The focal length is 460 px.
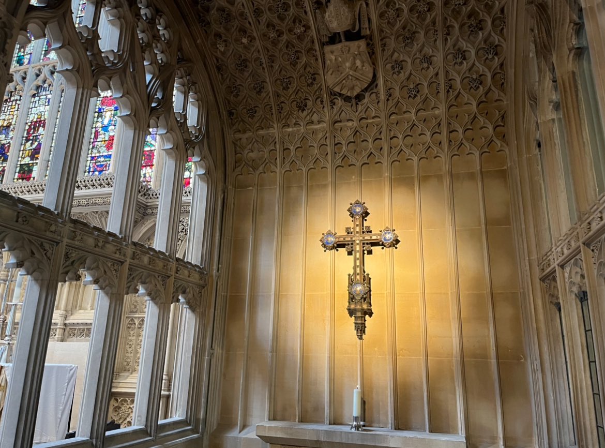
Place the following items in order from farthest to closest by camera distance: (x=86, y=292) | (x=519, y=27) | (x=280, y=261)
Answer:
(x=86, y=292) > (x=280, y=261) > (x=519, y=27)

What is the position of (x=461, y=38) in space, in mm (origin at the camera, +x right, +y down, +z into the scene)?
(2169, -2536, 6277)

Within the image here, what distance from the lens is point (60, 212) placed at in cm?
428

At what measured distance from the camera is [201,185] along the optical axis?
7.11 meters

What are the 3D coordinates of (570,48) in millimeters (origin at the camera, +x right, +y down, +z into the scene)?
(2300, -1504, 3955)

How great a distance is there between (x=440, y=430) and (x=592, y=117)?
402cm

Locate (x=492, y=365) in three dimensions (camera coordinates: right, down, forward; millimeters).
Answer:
(2357, 1754, 5707)

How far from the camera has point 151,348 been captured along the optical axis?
18.2 ft

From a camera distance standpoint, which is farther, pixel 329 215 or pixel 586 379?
pixel 329 215

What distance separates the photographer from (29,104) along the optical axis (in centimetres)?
1147

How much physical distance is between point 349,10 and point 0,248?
4.98m

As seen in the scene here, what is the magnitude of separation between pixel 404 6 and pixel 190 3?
2.98 m

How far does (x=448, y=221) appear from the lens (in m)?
6.34

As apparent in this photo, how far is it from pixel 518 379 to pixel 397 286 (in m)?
1.83

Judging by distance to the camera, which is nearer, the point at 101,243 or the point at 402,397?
the point at 101,243

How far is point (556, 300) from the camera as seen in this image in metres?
5.00

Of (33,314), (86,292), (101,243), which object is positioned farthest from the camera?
(86,292)

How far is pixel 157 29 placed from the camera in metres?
6.04

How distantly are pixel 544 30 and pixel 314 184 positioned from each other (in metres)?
3.63

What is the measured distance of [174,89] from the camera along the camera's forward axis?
21.5 ft

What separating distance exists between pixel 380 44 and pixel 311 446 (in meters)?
5.44

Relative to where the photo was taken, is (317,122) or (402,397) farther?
(317,122)

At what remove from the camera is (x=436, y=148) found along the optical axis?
667 cm
